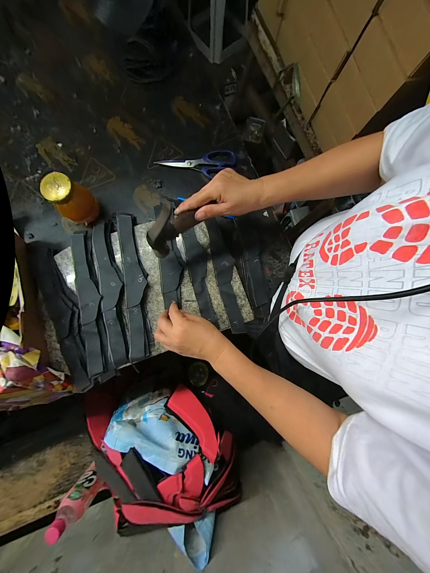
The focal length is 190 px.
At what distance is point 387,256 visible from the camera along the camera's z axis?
0.19 m

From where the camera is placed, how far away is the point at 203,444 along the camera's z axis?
1.428 ft

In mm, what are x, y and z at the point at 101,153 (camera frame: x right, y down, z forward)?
(-275, -324, 454)

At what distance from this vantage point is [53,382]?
335 mm

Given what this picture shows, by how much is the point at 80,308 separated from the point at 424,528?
50.0 cm

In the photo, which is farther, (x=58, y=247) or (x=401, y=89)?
(x=401, y=89)

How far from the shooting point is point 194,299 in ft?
1.27

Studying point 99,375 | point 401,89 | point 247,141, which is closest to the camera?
point 99,375

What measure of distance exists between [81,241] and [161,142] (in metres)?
0.30

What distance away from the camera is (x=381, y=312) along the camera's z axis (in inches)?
7.41

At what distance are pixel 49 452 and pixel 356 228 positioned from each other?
0.97 m

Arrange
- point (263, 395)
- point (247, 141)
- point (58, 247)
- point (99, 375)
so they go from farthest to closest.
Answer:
1. point (247, 141)
2. point (58, 247)
3. point (99, 375)
4. point (263, 395)

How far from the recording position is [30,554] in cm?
56.2

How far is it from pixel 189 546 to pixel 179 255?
26.69 inches

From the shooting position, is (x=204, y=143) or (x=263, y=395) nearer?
(x=263, y=395)

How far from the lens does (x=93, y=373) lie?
351 millimetres

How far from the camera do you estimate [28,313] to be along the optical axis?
1.190ft

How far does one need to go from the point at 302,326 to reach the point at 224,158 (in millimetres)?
410

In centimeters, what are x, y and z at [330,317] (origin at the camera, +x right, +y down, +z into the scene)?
(14.5, 3.9, 23.5)

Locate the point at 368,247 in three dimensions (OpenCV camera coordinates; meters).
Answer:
(0.164, -0.042, 0.200)

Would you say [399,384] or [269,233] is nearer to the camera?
[399,384]

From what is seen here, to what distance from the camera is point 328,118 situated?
67.2cm

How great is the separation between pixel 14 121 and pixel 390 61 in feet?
3.34
